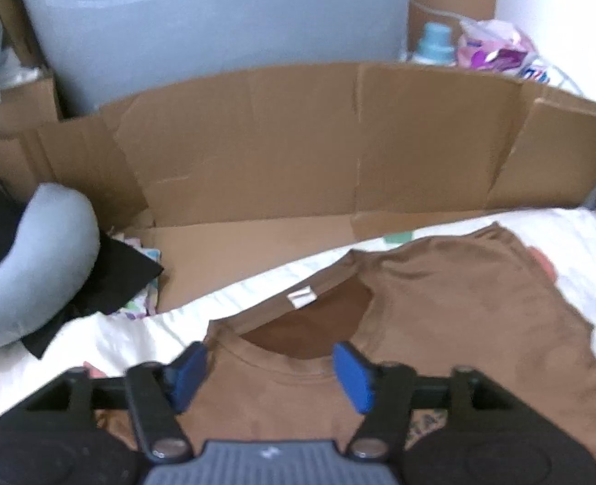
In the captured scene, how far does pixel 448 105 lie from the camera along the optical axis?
0.344 metres

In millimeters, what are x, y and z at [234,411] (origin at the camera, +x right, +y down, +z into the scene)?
(-58, 159, 290)

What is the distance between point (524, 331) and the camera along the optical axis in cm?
32.1

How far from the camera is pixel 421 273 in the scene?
38.1 centimetres

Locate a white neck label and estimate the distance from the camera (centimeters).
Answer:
[302, 298], 36.4 centimeters

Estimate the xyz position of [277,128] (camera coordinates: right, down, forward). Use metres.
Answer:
(-0.022, -0.133, 0.380)

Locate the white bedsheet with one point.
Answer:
(580, 238)

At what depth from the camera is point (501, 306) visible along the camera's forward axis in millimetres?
345

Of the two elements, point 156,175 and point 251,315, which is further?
point 156,175

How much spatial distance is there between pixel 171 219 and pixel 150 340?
20.5cm

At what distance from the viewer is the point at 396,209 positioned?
46.3cm

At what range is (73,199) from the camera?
345 millimetres

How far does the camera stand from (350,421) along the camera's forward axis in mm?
281

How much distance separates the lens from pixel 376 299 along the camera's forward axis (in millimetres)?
361

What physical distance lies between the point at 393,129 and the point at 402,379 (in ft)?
1.136

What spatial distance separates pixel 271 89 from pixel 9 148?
0.342m

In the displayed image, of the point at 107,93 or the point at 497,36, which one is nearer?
the point at 107,93

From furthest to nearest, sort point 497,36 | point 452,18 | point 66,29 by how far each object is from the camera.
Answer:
point 452,18, point 497,36, point 66,29

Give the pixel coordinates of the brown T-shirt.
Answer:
[447, 321]

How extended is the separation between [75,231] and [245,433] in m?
0.287
